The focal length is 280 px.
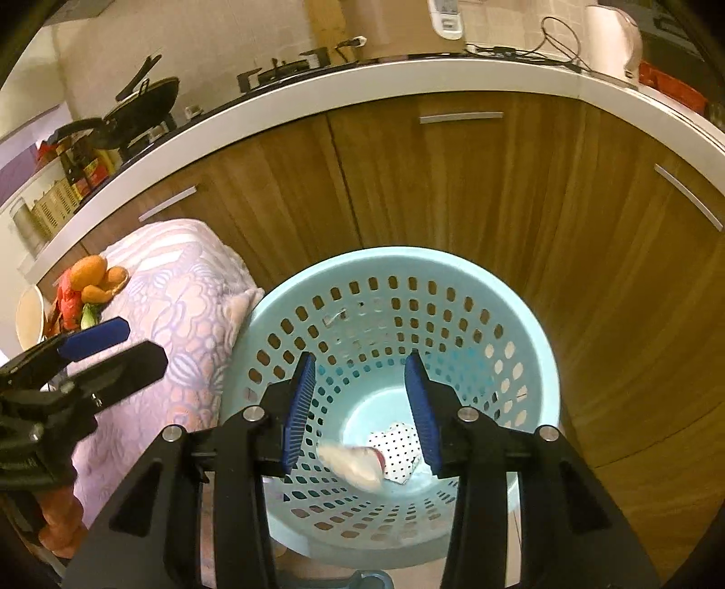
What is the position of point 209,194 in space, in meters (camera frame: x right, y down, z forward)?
(-0.250, -0.165, 0.388)

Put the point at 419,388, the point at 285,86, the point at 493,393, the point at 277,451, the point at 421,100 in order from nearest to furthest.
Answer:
the point at 277,451, the point at 419,388, the point at 493,393, the point at 285,86, the point at 421,100

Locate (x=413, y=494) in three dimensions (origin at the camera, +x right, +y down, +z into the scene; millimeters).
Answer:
(70, 268, 301)

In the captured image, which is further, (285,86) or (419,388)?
(285,86)

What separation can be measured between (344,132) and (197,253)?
10.31 inches

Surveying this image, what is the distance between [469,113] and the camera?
338mm

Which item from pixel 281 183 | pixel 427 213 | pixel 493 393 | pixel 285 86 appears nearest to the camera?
pixel 493 393

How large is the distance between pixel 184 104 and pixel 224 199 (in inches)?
26.71

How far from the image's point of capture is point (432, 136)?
1.217ft

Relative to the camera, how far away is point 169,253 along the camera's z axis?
0.260 meters

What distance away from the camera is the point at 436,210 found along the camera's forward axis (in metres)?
0.476

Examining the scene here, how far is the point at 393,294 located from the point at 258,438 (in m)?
0.245

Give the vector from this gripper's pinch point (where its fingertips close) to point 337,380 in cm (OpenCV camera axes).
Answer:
(-3.5, 8.2, 24.4)

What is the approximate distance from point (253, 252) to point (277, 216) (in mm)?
91

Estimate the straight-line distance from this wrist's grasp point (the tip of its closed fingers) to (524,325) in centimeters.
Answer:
13.7

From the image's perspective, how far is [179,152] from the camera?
1.032 ft

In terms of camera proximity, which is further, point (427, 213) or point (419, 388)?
point (427, 213)

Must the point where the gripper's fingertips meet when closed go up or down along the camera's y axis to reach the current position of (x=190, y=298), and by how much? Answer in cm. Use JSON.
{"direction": "up", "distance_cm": 3.4}

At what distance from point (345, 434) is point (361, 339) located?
0.160 meters

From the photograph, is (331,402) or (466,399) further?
(331,402)

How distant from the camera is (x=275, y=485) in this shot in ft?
0.596

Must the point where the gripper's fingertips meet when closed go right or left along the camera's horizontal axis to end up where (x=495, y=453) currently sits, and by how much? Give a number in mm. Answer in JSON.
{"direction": "right", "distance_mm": 35}

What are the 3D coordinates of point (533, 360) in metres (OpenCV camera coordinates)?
(0.126, 0.048, 0.173)

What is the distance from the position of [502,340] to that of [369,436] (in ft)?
0.878

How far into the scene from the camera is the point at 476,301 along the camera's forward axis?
241 millimetres

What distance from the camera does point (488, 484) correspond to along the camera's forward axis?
0.164ft

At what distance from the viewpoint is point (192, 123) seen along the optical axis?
1.144 feet
